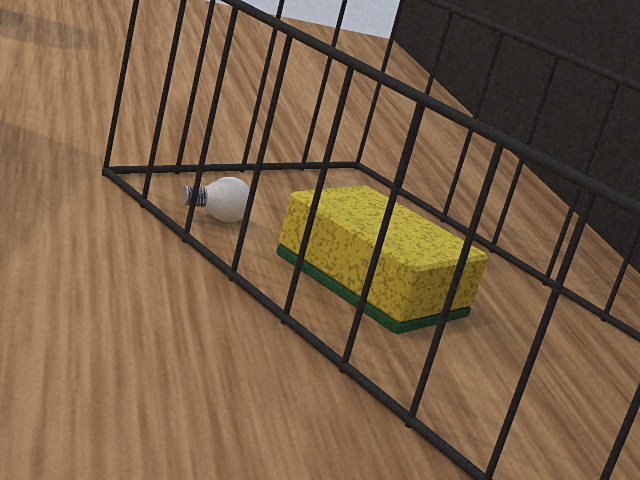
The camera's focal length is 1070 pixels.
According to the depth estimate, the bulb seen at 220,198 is 60.7 centimeters from the camera.
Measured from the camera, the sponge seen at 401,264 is 53.3 centimeters away.
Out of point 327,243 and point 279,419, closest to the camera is point 279,419.
